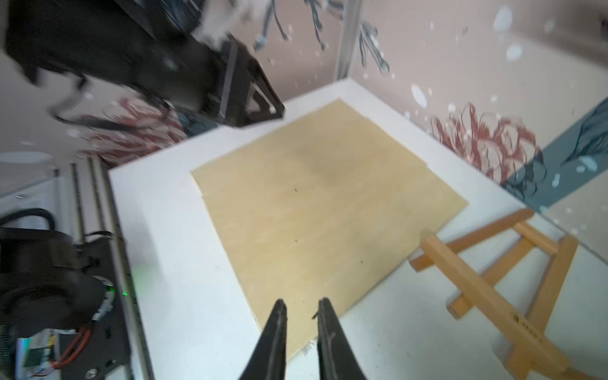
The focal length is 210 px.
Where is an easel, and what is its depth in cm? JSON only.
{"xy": [535, 354], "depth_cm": 26.6}
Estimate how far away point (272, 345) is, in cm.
6.8
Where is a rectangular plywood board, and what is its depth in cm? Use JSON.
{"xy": [321, 201], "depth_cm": 42.0}
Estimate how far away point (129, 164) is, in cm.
47.1
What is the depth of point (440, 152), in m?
0.54
